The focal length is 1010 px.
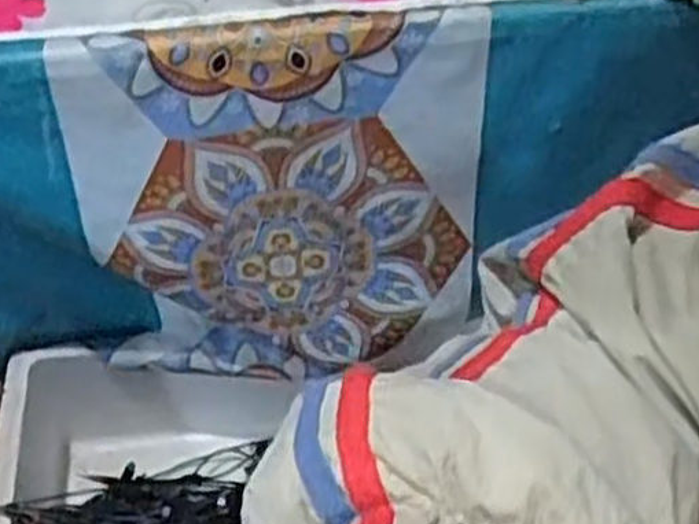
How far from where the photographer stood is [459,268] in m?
0.89

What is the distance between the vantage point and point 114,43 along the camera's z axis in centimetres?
70.4

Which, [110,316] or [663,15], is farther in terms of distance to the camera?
[110,316]

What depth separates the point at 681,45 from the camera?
29.84 inches

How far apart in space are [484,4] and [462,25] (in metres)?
0.02

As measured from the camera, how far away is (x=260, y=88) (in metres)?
0.75

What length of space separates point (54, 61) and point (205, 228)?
7.62 inches

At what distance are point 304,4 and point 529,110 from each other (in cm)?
19.3

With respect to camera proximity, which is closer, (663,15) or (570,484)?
(570,484)

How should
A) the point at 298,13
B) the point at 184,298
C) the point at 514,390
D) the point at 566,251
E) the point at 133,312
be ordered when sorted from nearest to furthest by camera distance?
1. the point at 514,390
2. the point at 566,251
3. the point at 298,13
4. the point at 184,298
5. the point at 133,312

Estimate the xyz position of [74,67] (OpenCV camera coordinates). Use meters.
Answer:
(-0.198, -0.140, 0.705)

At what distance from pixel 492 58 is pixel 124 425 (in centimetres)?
55.1

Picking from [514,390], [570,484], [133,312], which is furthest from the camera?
[133,312]

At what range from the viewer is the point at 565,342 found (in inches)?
13.76

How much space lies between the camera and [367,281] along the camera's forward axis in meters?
0.89

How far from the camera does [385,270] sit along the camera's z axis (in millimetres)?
885

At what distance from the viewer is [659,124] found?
81.5 cm

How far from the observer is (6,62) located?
0.69m

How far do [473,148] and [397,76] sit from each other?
0.10 m

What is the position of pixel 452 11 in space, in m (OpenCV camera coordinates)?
(0.073, -0.180, 0.737)

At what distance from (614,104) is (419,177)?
155 mm

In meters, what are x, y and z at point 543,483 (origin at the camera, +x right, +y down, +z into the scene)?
(0.047, 0.055, 0.264)

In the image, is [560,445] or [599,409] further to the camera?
[599,409]
